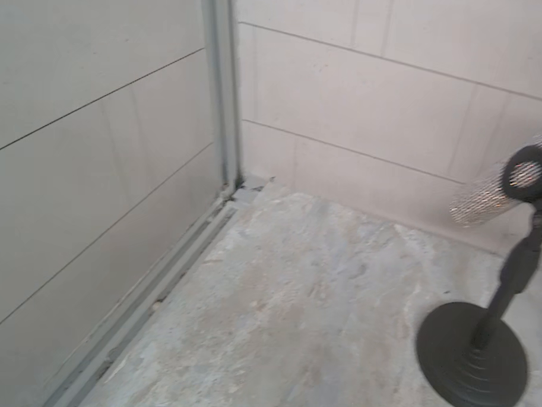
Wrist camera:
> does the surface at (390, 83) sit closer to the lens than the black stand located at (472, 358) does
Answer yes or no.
No.
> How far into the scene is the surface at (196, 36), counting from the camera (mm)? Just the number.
434
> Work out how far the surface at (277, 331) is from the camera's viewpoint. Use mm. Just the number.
406
